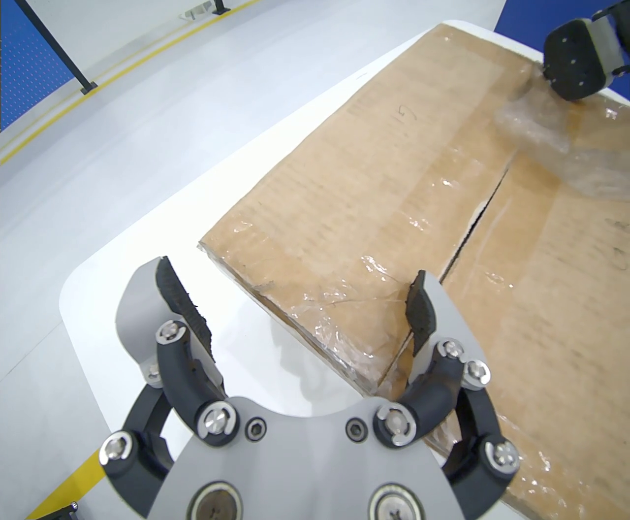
> Please report the distance between the lens and the surface at column 183, row 304. [cm]
9.4 centimetres
> The surface at column 293, row 242 from the surface at column 331, row 130, distance, in cm?
8.8 centimetres
> If you stretched a string from the surface at column 505, row 137 straight to the surface at column 529, row 260, how long would it be, in cm?
9.1 centimetres
> Distance of the surface at column 192, row 203 relative to the surface at column 343, row 122, in cm?
27.2 centimetres
> Who is nearer to the camera, the surface at column 343, row 122 or the surface at column 192, row 203?
The surface at column 343, row 122
